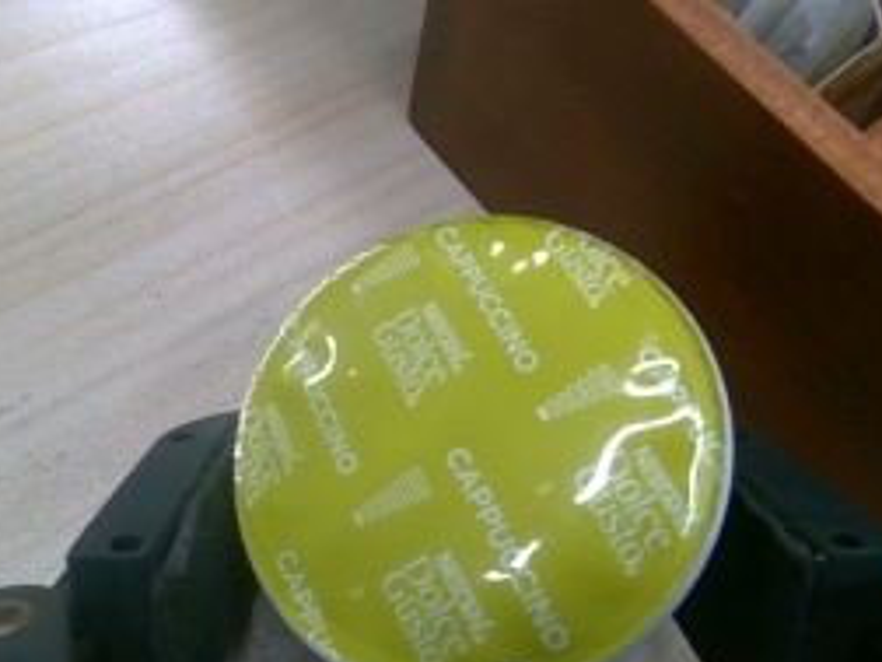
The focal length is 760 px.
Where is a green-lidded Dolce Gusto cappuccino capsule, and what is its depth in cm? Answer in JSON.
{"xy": [484, 464], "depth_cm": 6.8}
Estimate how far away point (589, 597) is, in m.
0.064
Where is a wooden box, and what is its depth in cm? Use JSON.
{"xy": [617, 120], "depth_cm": 10.0}
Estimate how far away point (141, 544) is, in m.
0.067
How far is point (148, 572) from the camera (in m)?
0.065
